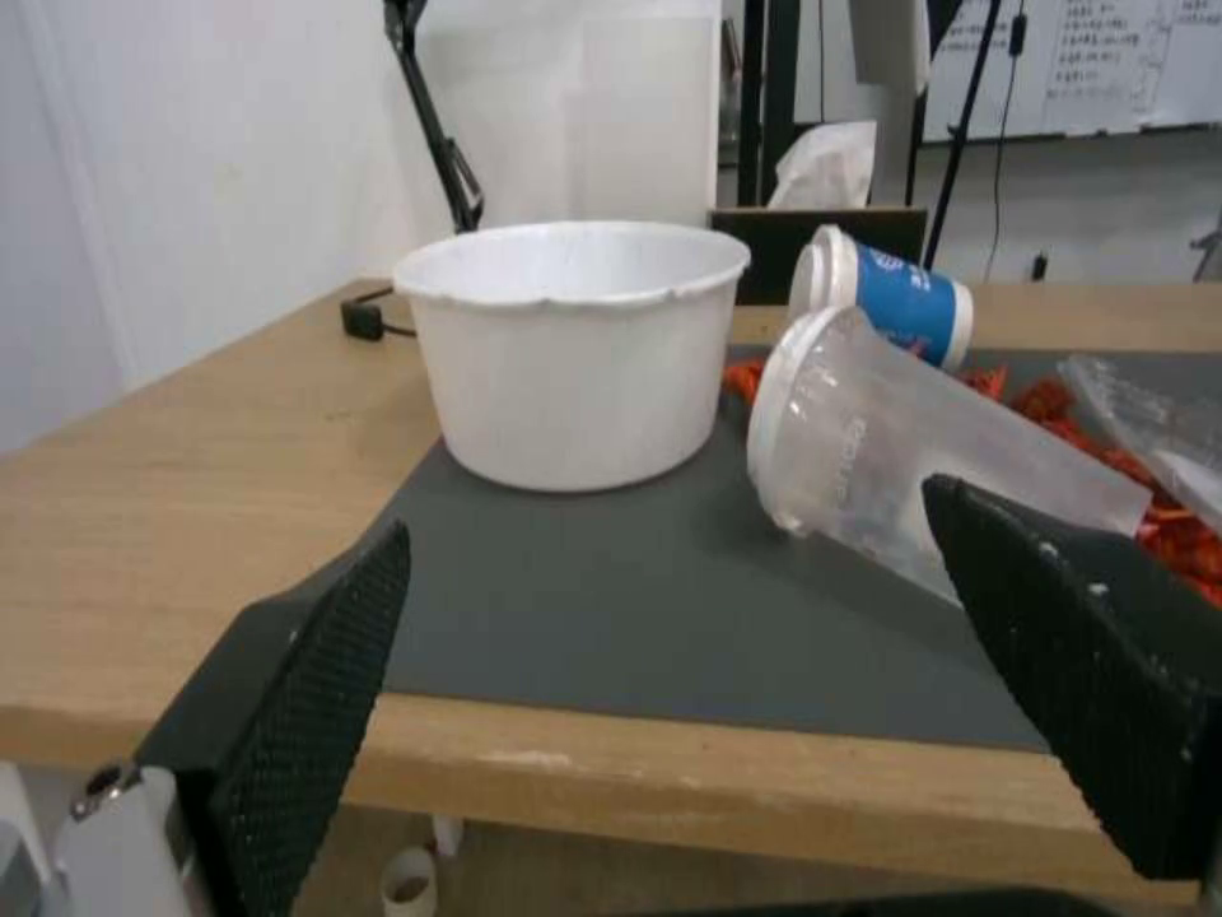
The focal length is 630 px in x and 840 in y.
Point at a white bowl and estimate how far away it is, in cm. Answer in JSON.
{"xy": [574, 335], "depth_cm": 31.3}
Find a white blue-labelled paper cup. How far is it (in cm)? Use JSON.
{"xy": [918, 310], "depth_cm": 45.4}
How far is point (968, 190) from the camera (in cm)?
247.2
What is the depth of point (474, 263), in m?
0.47
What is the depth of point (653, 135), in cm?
71.0
